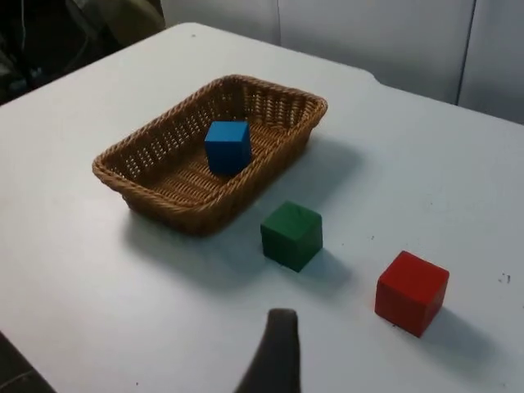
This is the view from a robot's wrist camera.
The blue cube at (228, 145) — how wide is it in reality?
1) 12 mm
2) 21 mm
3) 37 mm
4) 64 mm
4
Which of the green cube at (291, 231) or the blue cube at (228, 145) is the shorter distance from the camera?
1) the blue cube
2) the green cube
2
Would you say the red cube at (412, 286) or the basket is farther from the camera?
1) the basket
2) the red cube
1
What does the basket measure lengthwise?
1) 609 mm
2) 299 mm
2
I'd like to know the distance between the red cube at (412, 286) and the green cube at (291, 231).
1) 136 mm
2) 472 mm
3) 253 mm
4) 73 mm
1
